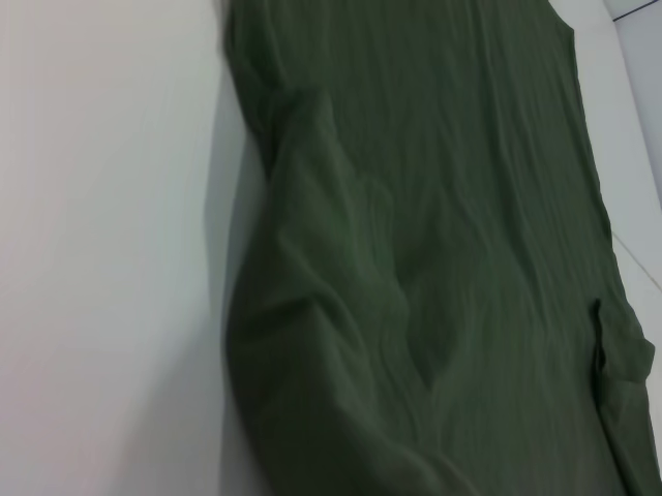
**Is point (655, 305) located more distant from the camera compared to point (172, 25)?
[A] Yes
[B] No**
A

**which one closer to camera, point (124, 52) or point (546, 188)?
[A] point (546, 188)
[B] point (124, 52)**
B

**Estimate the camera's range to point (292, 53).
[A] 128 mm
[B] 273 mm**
B

